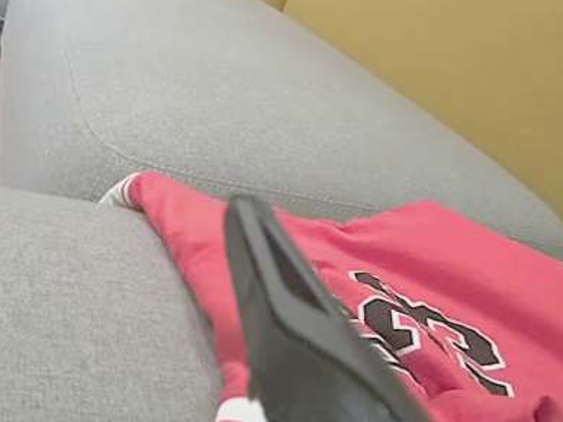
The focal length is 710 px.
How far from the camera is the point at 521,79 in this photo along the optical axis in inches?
39.83

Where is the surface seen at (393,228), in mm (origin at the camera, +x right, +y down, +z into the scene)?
(67, 10, 481)

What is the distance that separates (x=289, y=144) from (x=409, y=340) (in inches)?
15.06

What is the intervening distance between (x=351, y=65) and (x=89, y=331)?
940 millimetres

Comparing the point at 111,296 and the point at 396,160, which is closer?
the point at 111,296

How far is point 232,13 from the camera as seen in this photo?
3.867 ft

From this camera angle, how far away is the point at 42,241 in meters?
0.335

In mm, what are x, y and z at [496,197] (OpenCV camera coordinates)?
(212, -15, 809)

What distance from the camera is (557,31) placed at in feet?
3.204

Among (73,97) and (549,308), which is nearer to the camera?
(549,308)

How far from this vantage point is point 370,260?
1.487 ft

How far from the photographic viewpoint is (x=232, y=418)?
0.233 metres

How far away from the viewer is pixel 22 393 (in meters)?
0.237

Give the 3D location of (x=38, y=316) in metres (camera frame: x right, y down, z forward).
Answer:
(-0.097, 0.044, 0.278)

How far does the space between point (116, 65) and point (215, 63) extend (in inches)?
5.00

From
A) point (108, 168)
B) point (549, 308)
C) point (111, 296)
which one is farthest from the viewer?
point (108, 168)

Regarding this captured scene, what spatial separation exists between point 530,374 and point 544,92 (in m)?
0.660

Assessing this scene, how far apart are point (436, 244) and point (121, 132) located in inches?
11.26

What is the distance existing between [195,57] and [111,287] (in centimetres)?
54.1

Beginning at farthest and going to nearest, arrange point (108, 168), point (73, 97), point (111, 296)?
point (73, 97) → point (108, 168) → point (111, 296)

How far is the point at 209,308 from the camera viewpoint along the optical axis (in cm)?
31.6

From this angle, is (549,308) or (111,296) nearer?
(111,296)

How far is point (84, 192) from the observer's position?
594mm
